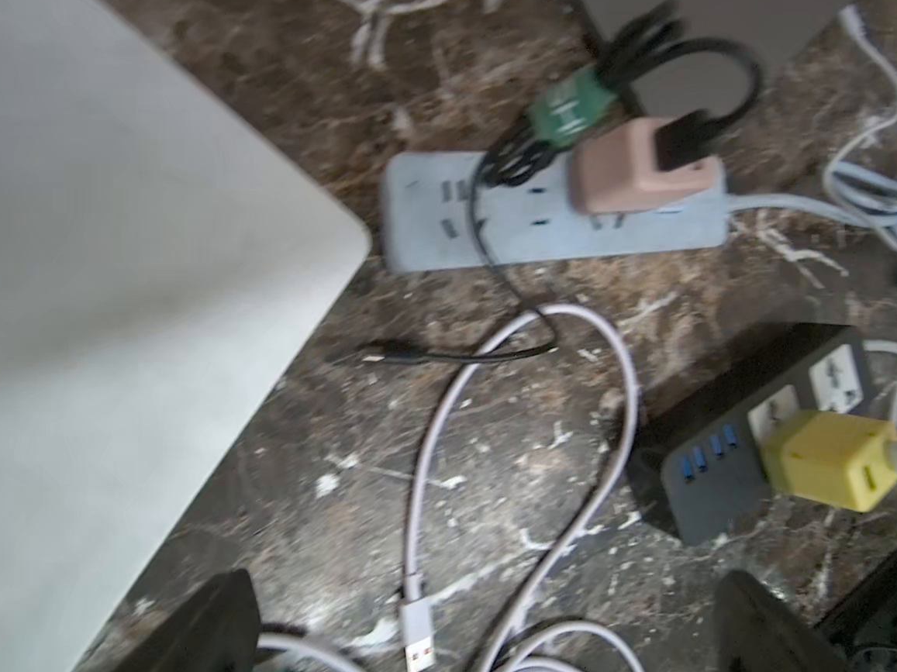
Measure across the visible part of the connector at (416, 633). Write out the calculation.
Physical span ≈ 3.0 cm
Edges: (413, 600), (420, 671)
Span in the image = sqrt((420 - 413)^2 + (671 - 600)^2) = 71 px
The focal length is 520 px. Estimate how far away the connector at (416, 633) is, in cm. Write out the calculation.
Depth = focal length * physical span / span in the image = 520 * 3.0 / 71 = 22.0 cm
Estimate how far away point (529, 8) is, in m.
0.255
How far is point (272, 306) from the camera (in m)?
0.198
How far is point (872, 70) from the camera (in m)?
0.354
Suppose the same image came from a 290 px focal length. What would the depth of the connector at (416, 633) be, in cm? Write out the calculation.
Depth = focal length * physical span / span in the image = 290 * 3.0 / 71 = 12.3 cm
